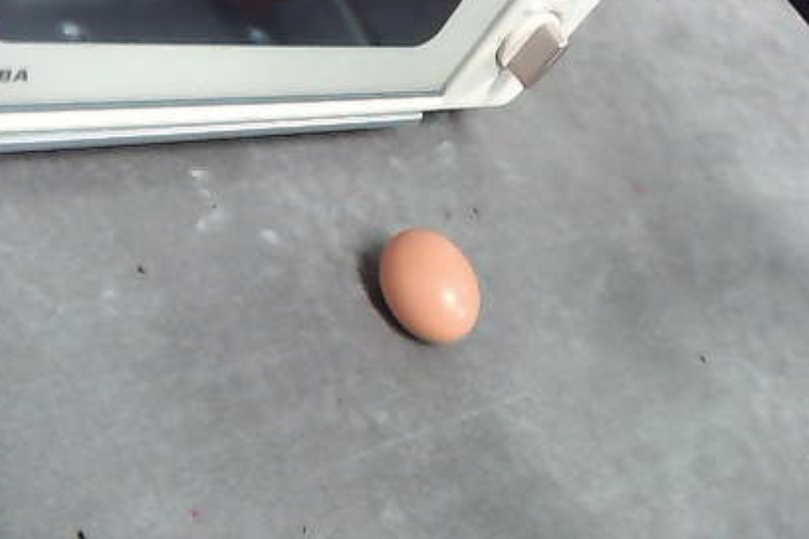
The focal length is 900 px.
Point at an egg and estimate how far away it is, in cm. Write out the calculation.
Pixel: (433, 286)
Edge pixels: (402, 233), (455, 339)
Size in the image = √((455 - 402)² + (339 - 233)²) = 119 px
Actual size ≈ 5.8 cm
Distance from the camera = focal length × actual size / size in the image = 900 × 5.8 / 119 = 43.9 cm
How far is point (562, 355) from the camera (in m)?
0.491
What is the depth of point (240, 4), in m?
0.363
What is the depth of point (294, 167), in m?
0.470
